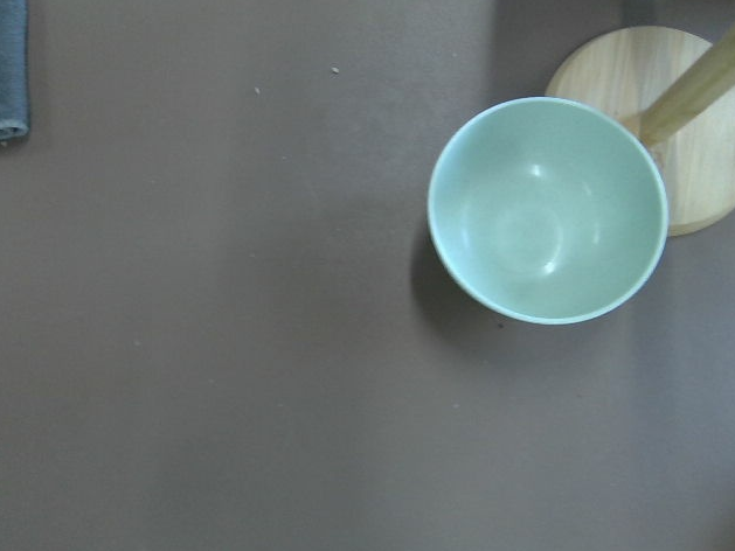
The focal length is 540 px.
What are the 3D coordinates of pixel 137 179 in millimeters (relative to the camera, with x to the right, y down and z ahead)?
(-158, -66, 370)

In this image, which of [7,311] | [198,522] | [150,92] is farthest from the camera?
[150,92]

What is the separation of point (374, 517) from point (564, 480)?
11.8 centimetres

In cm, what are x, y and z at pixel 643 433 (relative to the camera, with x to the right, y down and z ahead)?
(17.0, 9.8, 33.3)

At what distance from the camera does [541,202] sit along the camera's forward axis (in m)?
0.35

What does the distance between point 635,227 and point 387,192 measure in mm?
154

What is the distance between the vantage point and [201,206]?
0.37m

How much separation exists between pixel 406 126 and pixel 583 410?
0.719 feet

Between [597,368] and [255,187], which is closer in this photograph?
[597,368]

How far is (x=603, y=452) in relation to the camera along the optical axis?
332 millimetres

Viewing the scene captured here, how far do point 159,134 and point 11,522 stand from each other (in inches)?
10.43

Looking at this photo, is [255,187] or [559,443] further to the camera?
[255,187]

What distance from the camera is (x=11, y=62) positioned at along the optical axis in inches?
14.80

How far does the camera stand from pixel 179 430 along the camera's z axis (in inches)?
13.37

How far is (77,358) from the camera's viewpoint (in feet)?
1.14

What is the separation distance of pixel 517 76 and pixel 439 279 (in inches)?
6.13

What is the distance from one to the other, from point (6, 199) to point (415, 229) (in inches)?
11.04

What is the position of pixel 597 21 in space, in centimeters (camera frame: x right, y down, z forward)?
(16.5, -18.2, 38.5)

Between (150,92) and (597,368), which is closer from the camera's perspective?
(597,368)

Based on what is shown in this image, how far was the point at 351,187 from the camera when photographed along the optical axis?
0.37 meters

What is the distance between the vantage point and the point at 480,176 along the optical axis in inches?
13.48

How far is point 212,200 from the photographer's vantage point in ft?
1.20

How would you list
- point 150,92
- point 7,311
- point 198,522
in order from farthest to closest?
1. point 150,92
2. point 7,311
3. point 198,522
